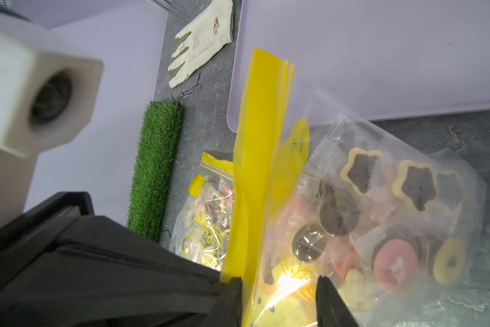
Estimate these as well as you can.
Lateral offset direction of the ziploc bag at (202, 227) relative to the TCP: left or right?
left

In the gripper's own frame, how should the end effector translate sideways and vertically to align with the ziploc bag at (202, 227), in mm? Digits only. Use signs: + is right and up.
(-117, -137)

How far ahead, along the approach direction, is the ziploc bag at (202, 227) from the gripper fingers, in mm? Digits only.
196

